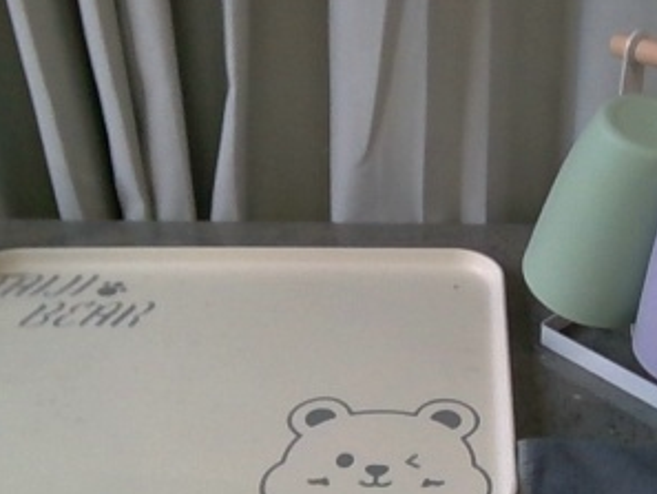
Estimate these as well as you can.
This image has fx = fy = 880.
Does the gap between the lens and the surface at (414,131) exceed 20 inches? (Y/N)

Y

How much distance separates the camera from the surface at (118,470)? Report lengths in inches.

18.2 inches

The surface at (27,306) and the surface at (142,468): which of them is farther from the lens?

the surface at (27,306)

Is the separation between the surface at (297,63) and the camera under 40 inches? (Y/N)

Y

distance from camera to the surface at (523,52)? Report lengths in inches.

24.9 inches

